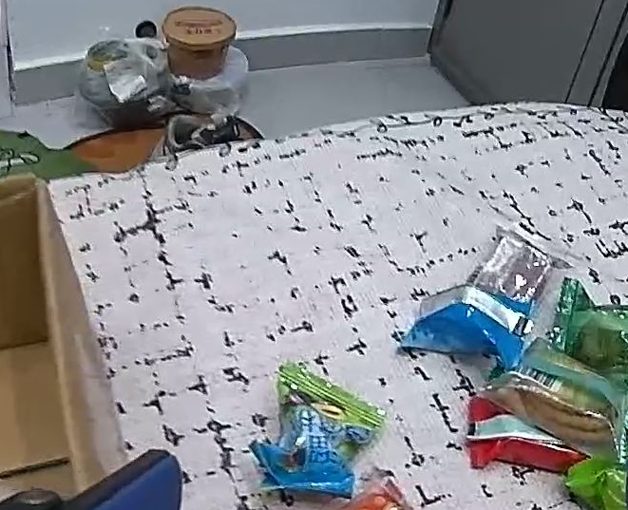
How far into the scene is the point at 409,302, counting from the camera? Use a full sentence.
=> The distance from the camera to the point at 409,302 is 35.6 cm.
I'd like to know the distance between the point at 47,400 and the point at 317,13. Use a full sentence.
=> Between the point at 47,400 and the point at 317,13, the distance is 127.0 cm.
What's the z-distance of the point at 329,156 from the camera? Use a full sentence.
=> The point at 329,156 sits 43.1 cm from the camera.
